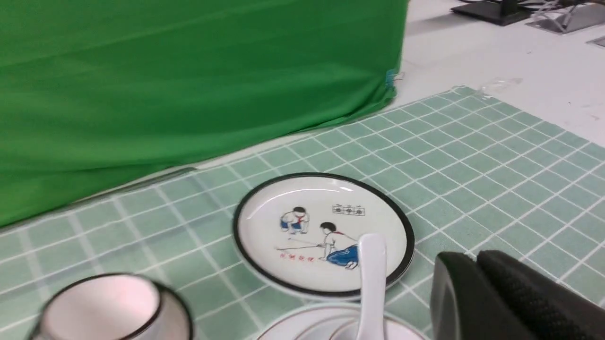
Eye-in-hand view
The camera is 32.8 cm above the table.
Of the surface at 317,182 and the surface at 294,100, the surface at 317,182 is lower.
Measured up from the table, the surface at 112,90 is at 11.6 cm.
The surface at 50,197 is 1.5 cm above the table.
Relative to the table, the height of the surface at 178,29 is 17.0 cm.
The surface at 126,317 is 6.0 cm above the table.
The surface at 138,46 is 15.8 cm above the table.
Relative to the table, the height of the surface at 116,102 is 10.2 cm.
